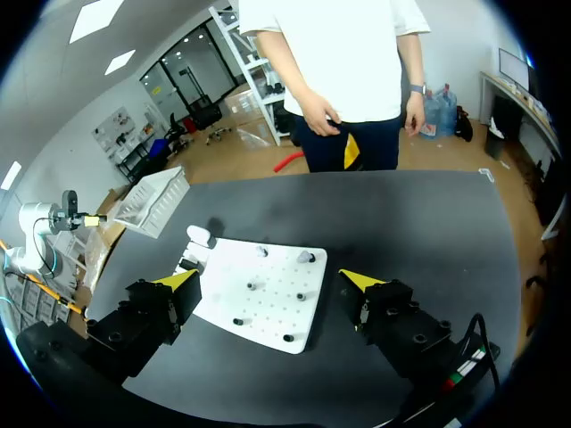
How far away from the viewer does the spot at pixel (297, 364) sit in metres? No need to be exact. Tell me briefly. About 0.2m from the camera.
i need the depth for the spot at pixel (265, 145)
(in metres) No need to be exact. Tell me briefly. Estimated at 2.2m.
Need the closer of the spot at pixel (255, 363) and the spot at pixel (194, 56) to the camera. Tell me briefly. The spot at pixel (255, 363), by the look of it.
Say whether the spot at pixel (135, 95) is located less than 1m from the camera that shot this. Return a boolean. False
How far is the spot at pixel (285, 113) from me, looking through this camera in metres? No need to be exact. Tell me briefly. 1.8m or so.
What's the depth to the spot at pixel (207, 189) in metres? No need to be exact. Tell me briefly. Roughly 0.5m from the viewpoint.
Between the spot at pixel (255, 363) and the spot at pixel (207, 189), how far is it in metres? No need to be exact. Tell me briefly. Around 0.5m, point to point.
